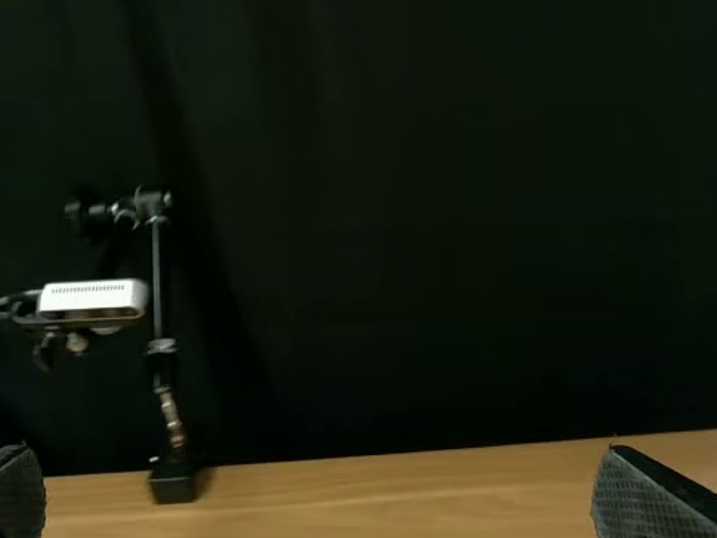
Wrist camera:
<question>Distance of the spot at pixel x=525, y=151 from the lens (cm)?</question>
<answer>That's 62.4 centimeters.</answer>
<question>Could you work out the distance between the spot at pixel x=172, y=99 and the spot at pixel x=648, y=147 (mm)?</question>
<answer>Somewhere around 506 millimeters.</answer>
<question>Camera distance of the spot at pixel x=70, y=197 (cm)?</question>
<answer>I'd estimate 64.7 centimeters.</answer>
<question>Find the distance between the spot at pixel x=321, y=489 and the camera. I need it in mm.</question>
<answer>Around 595 millimeters.</answer>
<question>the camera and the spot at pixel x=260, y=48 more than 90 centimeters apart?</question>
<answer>Nope.</answer>
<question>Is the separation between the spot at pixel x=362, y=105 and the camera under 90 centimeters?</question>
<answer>Yep.</answer>
